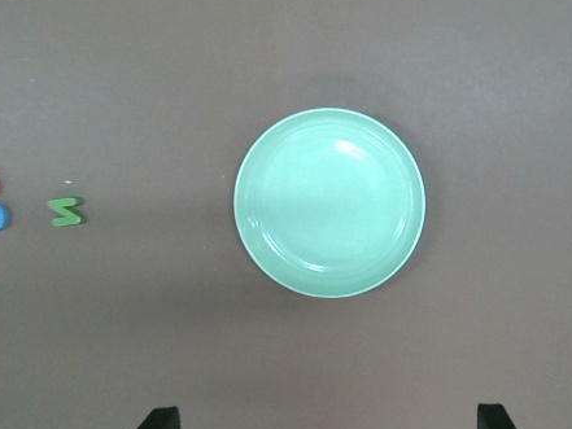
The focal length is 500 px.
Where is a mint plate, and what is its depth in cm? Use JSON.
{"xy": [331, 204], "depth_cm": 54.0}
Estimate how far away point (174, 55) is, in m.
0.52
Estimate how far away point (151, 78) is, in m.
0.53
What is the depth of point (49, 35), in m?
0.52
